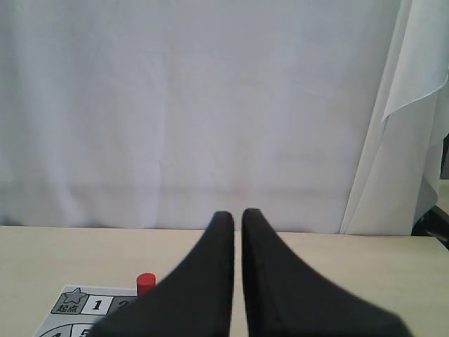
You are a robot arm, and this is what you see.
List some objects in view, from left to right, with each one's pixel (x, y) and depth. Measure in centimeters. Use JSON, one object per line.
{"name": "red cylinder", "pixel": [144, 281], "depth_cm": 62.5}
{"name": "white curtain", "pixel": [318, 116], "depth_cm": 79.4}

